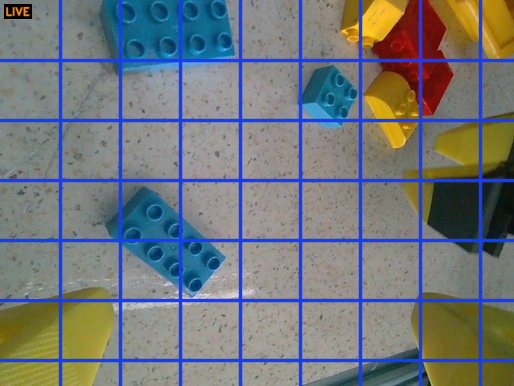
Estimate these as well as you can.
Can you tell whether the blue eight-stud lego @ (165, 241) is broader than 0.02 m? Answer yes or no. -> yes
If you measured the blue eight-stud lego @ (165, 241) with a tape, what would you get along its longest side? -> 0.065 m
